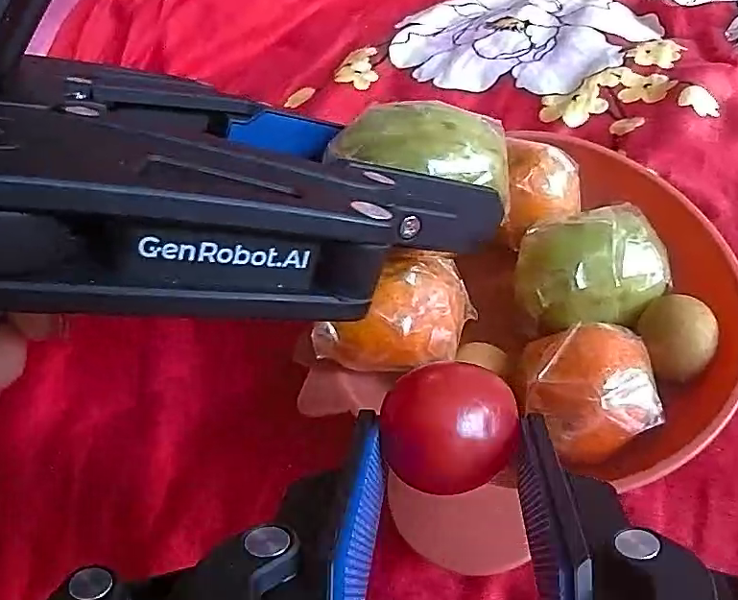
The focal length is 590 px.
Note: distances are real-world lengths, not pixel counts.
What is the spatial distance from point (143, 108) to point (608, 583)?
0.497 ft

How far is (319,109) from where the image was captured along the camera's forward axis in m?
0.282

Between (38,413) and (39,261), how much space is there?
17.6 centimetres

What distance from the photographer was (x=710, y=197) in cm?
19.8

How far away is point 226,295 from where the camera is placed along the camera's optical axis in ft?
0.284

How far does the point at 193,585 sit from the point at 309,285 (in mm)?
49

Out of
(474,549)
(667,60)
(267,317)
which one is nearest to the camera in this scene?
(267,317)

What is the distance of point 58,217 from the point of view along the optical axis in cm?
6.8

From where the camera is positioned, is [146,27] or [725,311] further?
[146,27]

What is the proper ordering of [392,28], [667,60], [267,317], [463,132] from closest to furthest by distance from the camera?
[267,317], [463,132], [667,60], [392,28]

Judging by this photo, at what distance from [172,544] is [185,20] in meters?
0.328

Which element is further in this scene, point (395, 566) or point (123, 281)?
point (395, 566)

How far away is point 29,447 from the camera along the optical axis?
0.202m

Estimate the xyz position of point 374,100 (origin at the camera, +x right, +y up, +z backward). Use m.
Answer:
(0.001, 0.100, -0.286)

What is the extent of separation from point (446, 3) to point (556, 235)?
0.242 metres

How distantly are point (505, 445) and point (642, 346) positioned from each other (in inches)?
2.43

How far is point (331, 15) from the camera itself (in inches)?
14.83

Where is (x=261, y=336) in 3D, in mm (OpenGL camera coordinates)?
(-40, -13, -215)

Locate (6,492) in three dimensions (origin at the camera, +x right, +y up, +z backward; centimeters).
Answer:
(-14.5, -7.4, -19.1)

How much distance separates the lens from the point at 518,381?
156 mm

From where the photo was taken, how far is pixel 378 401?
0.568 feet

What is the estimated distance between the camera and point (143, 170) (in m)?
0.076
